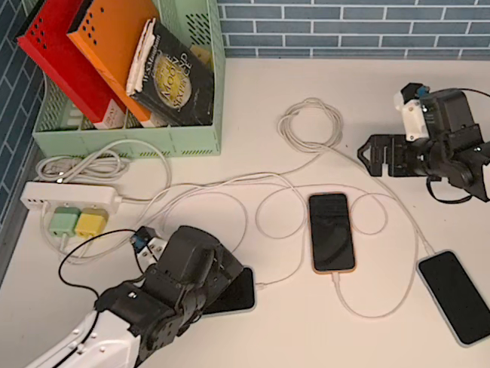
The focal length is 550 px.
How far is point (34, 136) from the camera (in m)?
1.00
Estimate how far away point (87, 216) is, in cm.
96.4
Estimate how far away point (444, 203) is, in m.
0.83
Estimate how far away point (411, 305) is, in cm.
88.8
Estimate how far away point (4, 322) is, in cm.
86.7
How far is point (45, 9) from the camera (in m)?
0.88
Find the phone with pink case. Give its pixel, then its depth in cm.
(330, 218), 96.6 cm
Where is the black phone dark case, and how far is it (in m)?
(447, 281), 0.907 m
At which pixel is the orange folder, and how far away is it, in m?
(104, 29), 0.889 m
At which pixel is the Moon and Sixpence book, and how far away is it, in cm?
(169, 80), 99.5 cm
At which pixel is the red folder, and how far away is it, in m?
(44, 35), 0.875 m
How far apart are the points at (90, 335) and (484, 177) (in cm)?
47.6
